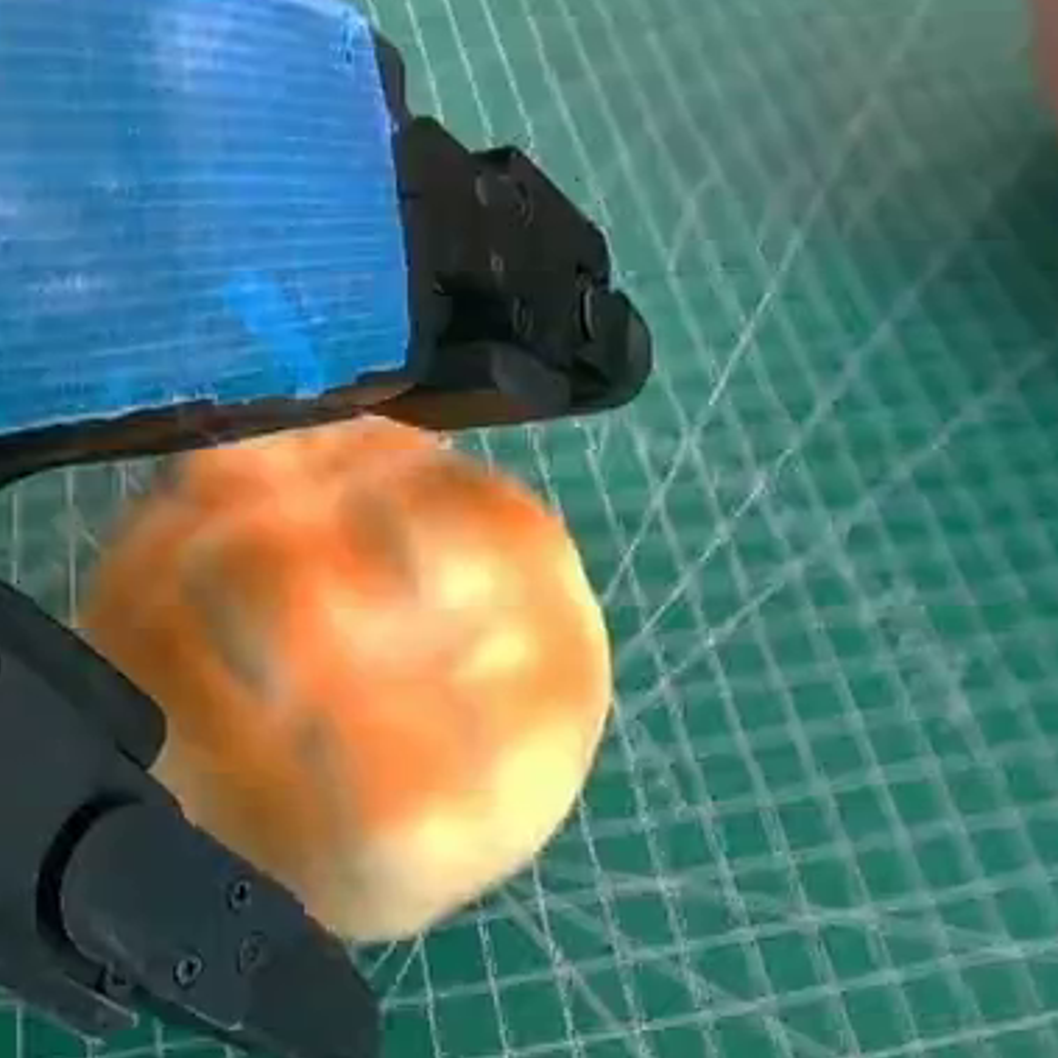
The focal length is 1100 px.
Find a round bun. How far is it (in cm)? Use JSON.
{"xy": [347, 665], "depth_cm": 11.6}
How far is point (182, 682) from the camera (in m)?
0.120
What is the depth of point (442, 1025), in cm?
15.2
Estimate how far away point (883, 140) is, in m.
0.250
